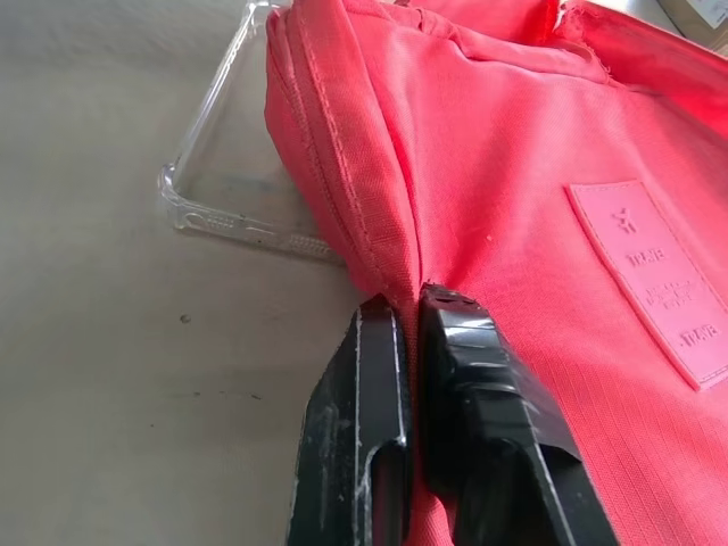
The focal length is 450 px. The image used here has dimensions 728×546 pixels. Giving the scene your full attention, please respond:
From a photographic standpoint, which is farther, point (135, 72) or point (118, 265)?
point (135, 72)

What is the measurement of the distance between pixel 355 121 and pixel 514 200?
53mm

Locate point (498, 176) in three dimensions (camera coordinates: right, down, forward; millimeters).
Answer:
(39, -27, 126)

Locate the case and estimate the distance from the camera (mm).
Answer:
[245,171], 136 mm

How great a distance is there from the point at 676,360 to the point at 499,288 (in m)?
0.052

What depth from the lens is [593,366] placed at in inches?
4.12

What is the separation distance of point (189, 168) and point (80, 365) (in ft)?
0.205

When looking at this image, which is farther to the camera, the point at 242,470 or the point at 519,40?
the point at 519,40

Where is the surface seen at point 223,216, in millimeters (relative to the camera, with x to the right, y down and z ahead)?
(-38, -16, 126)

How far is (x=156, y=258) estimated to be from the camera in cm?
11.9

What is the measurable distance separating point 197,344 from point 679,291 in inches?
5.34

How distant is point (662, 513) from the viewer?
0.089 meters

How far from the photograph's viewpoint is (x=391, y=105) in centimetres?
11.6

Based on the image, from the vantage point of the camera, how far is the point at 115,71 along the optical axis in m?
0.149

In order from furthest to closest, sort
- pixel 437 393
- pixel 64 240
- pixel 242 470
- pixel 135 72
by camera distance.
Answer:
pixel 135 72
pixel 64 240
pixel 242 470
pixel 437 393

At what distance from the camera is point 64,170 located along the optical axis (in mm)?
125

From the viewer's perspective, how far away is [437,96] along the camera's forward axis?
13.5cm

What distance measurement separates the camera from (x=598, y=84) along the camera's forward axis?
18.3 cm
